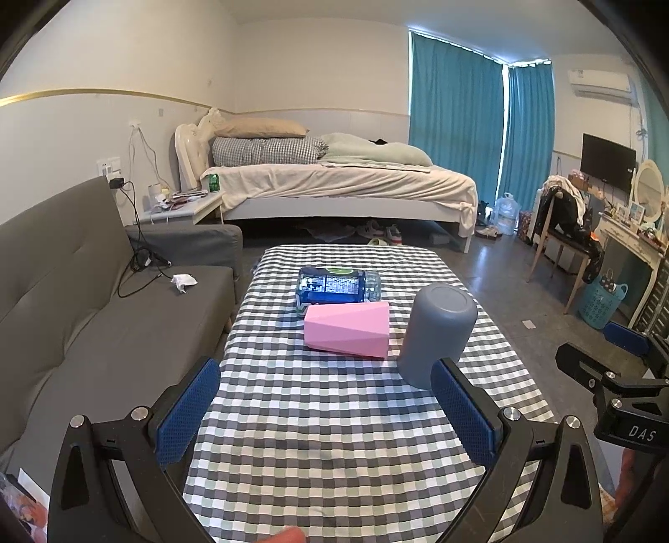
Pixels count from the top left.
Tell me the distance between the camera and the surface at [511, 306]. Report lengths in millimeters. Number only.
1226
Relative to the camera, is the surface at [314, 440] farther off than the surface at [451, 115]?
no
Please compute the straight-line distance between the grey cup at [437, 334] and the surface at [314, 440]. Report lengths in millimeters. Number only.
150
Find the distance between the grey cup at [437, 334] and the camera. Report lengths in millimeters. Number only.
220
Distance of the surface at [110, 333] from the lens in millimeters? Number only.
564
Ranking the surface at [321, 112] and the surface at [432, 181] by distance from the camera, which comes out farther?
surface at [321, 112]
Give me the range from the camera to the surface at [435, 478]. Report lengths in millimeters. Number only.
164
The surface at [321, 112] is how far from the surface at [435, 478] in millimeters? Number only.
3254
